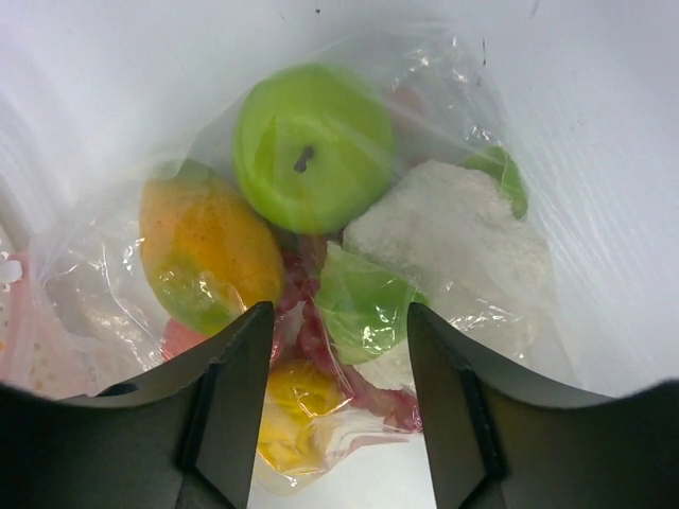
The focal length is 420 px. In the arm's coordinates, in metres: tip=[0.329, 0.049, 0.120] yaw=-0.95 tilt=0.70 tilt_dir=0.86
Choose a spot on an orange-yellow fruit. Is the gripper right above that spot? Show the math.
Orange-yellow fruit: at (210, 255)
Going straight down, the gripper lands at: (350, 295)
Offset right in the image ≈ -0.064 m
Offset up in the image ≈ 0.015 m
Image right, in the arm's axes = (cos(yaw), sin(yaw)) = (cos(-0.95), sin(-0.95)) = (0.582, -0.813)
Image up, in the arm's axes = (-sin(yaw), cos(yaw)) = (0.813, 0.582)
Move = offset right × image right + offset up × image up = -0.064 × (0.582, -0.813) + 0.015 × (0.813, 0.582) = (-0.025, 0.061) m
Goal = tip + move = (0.329, 0.049) + (-0.025, 0.061) = (0.304, 0.110) m
Length of the move = √((-0.025)² + 0.061²) = 0.066 m
Lined up (within 0.02 m)? 0.066 ≥ 0.02, so no
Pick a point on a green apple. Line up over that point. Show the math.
Green apple: at (314, 143)
Going straight down, the gripper lands at: (350, 295)
Offset right in the image ≈ -0.016 m
Offset up in the image ≈ 0.062 m
Image right, in the arm's axes = (cos(yaw), sin(yaw)) = (cos(-0.95), sin(-0.95)) = (0.582, -0.813)
Image up, in the arm's axes = (-sin(yaw), cos(yaw)) = (0.813, 0.582)
Move = offset right × image right + offset up × image up = -0.016 × (0.582, -0.813) + 0.062 × (0.813, 0.582) = (0.041, 0.049) m
Goal = tip + move = (0.329, 0.049) + (0.041, 0.049) = (0.370, 0.098) m
Length of the move = √(0.041² + 0.049²) = 0.064 m
Lined up before the move (within 0.02 m)? 0.064 ≥ 0.02, so no
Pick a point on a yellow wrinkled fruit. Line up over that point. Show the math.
Yellow wrinkled fruit: at (302, 397)
Going straight down, the gripper lands at: (350, 295)
Offset right in the image ≈ -0.036 m
Offset up in the image ≈ -0.073 m
Image right, in the arm's axes = (cos(yaw), sin(yaw)) = (cos(-0.95), sin(-0.95)) = (0.582, -0.813)
Image up, in the arm's axes = (-sin(yaw), cos(yaw)) = (0.813, 0.582)
Move = offset right × image right + offset up × image up = -0.036 × (0.582, -0.813) + (-0.073) × (0.813, 0.582) = (-0.080, -0.013) m
Goal = tip + move = (0.329, 0.049) + (-0.080, -0.013) = (0.249, 0.036) m
Length of the move = √((-0.080)² + (-0.013)²) = 0.081 m
Lined up before the move (within 0.02 m)? 0.081 ≥ 0.02, so no
